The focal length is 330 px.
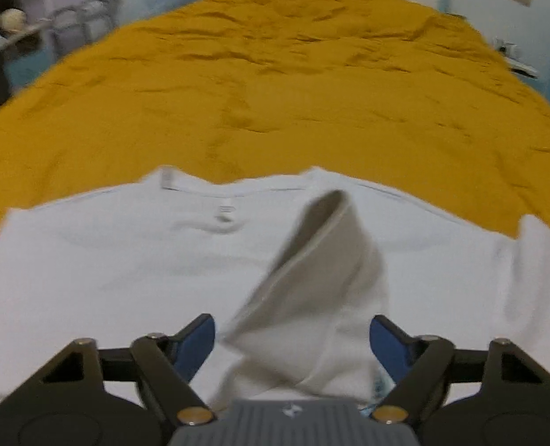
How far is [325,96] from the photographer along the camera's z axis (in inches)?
19.29

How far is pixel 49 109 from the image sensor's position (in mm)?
607

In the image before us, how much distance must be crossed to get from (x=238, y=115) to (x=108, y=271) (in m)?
0.292

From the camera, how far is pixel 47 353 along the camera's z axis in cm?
17.8

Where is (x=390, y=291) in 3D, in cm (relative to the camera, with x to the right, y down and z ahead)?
(8.0, 4.7, 21.5)

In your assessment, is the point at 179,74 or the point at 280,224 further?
the point at 179,74

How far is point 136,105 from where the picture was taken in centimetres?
53.4

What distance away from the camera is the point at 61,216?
0.958 feet

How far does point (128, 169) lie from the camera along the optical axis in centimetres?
35.9

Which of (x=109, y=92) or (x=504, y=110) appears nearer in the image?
(x=504, y=110)

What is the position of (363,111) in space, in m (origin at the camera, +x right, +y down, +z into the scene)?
(0.124, -0.161, 0.441)

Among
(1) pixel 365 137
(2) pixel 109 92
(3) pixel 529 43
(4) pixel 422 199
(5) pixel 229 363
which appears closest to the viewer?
(5) pixel 229 363

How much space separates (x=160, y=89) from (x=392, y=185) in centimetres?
50.5

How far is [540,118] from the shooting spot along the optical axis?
48.8 cm

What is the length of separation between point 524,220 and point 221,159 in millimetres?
314

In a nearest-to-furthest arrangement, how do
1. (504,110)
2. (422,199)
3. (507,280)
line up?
(507,280) < (422,199) < (504,110)

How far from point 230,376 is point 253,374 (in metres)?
0.012

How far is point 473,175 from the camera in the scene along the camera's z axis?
31.7 centimetres

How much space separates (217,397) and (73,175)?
1.115 ft

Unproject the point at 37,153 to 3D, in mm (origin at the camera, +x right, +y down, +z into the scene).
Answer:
(-383, -118, 425)

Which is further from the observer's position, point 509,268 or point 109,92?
point 109,92

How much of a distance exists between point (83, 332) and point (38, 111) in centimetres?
70.3

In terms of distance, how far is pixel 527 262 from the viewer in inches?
7.94
